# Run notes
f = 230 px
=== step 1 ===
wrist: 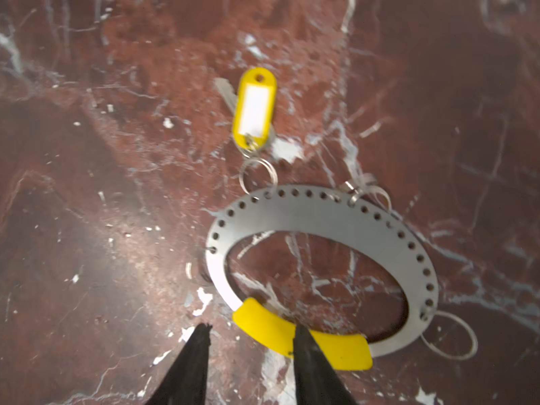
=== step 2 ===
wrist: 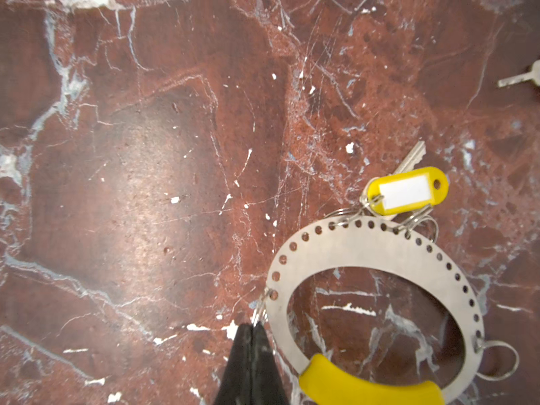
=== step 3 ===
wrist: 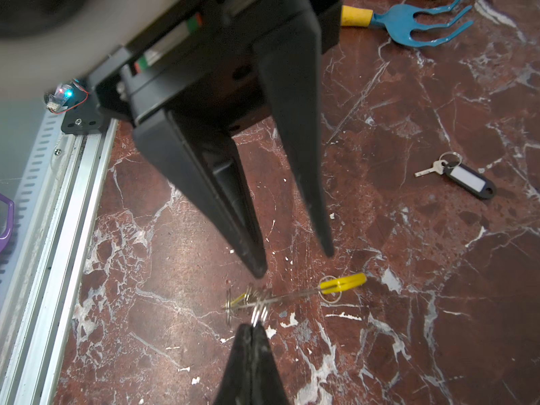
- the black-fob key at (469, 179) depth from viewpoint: 10 inches
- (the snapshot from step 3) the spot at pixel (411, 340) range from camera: 8 inches
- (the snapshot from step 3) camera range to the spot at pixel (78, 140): 12 inches
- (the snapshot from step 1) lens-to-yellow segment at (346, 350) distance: 5 inches
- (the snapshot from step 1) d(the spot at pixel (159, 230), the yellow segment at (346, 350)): 5 inches
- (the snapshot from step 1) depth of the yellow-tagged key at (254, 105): 6 inches
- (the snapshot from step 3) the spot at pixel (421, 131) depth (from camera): 11 inches
